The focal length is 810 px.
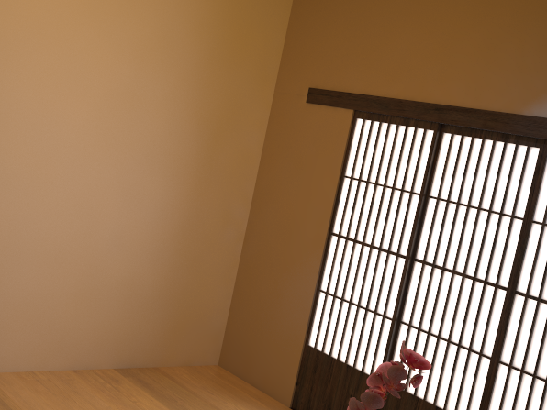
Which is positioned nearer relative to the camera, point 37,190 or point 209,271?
point 37,190

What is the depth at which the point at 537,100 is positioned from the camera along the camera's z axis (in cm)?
433

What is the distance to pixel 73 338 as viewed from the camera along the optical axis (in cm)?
517

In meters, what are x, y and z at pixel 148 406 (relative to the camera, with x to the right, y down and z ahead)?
(-0.75, 1.21, 4.87)

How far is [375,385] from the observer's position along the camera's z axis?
5.86ft

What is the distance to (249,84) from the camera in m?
5.68

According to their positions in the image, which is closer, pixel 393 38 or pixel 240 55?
pixel 393 38

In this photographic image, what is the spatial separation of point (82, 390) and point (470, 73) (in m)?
2.94

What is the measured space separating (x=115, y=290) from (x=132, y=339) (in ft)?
1.31

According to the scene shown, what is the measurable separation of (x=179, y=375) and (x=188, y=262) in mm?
772

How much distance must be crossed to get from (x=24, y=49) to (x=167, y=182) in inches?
52.7

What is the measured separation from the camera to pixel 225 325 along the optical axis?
5987 mm

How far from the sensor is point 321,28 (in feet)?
18.2

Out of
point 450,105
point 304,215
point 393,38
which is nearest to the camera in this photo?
point 450,105

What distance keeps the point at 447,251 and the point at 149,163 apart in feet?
6.41

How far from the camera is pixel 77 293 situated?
5.11 meters

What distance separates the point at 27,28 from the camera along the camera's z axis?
4.54 m

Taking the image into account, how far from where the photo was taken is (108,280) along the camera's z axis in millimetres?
5248

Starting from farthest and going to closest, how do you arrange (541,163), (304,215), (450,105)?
(304,215) > (450,105) > (541,163)

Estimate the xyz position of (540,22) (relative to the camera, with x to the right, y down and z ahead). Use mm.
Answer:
(1389, -957, 4353)

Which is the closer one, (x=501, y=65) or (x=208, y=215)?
(x=501, y=65)

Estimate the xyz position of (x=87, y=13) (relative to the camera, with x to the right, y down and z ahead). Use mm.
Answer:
(-1110, -1147, 4767)

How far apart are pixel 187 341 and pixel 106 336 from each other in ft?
2.25
